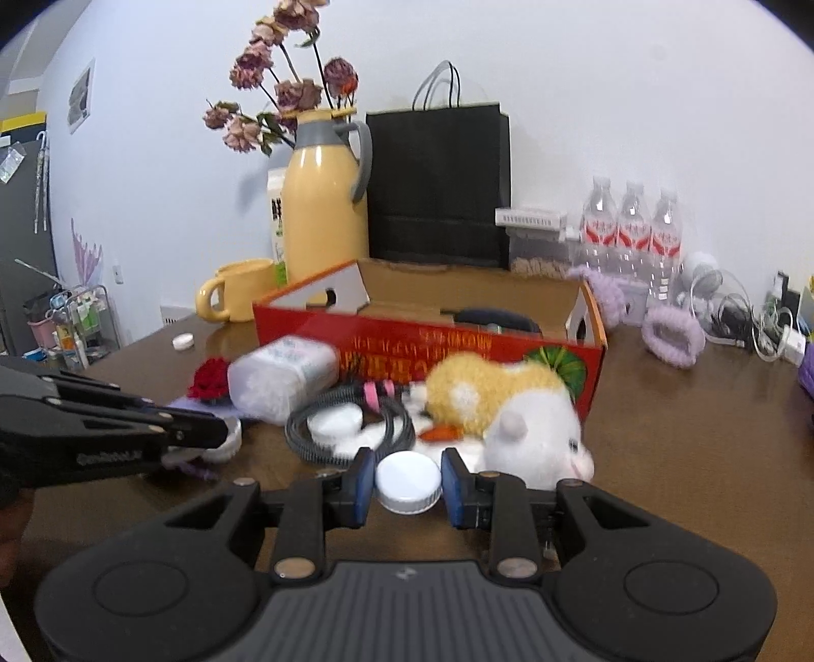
Prompt: The small white bottle cap near (329,426): how wide?
[A] 13mm [B] 41mm [C] 23mm [D] 73mm
Response: [B]

Prompt: I want to know how far the plush toy near (521,410) is from the camera.
[A] 117mm [B] 201mm
Response: [B]

Prompt: ok so the cardboard box and the small white bottle cap near (329,426), which one is further away from the camera in this shot
[A] the small white bottle cap [B] the cardboard box
Response: [B]

Prompt: How far is the white lid near (408,479) located from the cardboard box near (366,320)?
[A] 144mm [B] 214mm
Response: [B]

